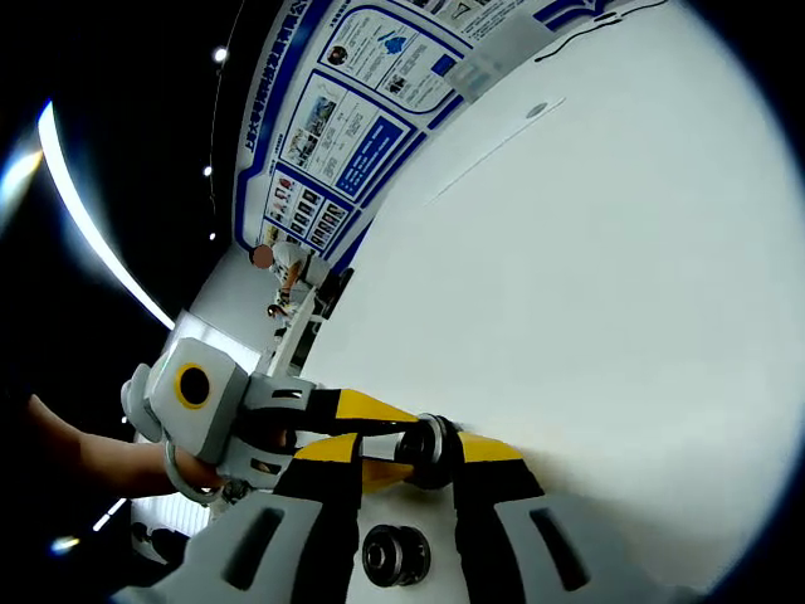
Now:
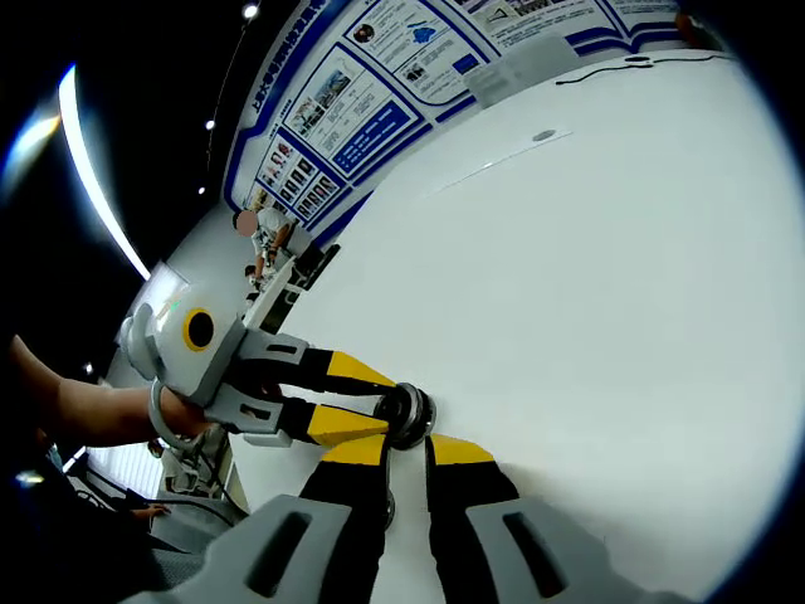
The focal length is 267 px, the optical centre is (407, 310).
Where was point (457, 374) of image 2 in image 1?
[480, 397]
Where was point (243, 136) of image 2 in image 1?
[243, 177]
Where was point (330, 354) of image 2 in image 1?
[337, 393]
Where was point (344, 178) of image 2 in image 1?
[350, 201]
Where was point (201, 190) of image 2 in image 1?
[212, 236]
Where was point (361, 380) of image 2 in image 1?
[375, 419]
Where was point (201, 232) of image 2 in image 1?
[220, 276]
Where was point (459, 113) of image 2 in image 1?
[450, 116]
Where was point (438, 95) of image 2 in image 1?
[424, 101]
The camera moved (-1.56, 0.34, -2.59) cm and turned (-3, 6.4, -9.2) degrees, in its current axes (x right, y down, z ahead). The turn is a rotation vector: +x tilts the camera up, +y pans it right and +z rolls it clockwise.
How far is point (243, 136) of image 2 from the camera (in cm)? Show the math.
Same point in image 1: (243, 177)
Lens distortion: too large to triangulate
Depth: about 230.2 cm
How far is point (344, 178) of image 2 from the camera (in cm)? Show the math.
Same point in image 1: (350, 201)
Lens distortion: too large to triangulate
Depth: about 260.0 cm
